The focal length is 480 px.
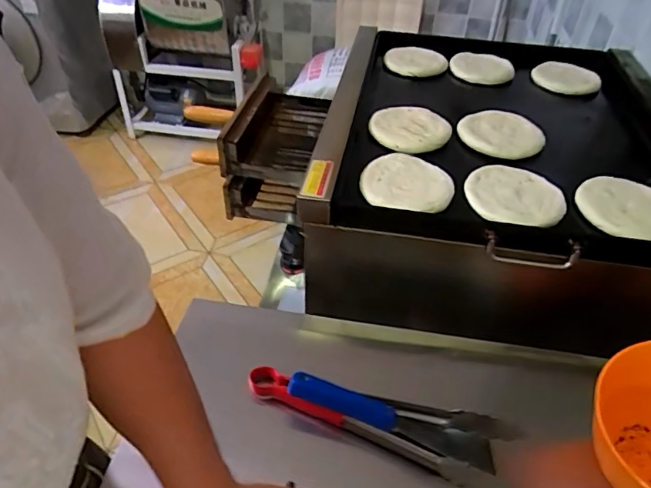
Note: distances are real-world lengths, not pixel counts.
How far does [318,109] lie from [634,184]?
57.3 cm

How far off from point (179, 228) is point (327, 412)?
1.464 meters

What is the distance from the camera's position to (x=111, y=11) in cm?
202.1

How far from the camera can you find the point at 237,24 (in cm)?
189.3

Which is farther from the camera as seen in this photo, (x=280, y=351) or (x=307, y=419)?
(x=280, y=351)

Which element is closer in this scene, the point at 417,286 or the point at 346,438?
the point at 346,438

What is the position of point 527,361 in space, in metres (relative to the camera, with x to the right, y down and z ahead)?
(0.297, 0.173, 0.706)

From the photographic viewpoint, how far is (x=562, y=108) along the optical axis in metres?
0.877

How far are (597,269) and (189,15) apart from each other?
1.795 meters

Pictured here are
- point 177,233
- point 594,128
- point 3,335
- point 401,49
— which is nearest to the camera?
point 3,335

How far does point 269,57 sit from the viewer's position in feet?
7.140

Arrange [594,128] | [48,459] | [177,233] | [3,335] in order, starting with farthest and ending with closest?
1. [177,233]
2. [594,128]
3. [48,459]
4. [3,335]

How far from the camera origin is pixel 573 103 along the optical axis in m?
0.888

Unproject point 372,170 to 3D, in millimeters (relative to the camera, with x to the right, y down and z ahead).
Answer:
(66, -104, 677)

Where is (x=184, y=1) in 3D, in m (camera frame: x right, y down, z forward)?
(-0.537, -0.925, 1.828)

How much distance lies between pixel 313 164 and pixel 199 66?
1.628 meters

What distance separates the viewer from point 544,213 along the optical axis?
2.081 feet

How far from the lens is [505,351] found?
70.9 cm

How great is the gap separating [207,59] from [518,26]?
1458mm

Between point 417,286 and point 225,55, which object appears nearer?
point 417,286

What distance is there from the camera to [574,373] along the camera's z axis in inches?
26.95

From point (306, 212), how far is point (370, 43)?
1.879 feet

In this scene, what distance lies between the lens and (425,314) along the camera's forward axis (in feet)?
2.369
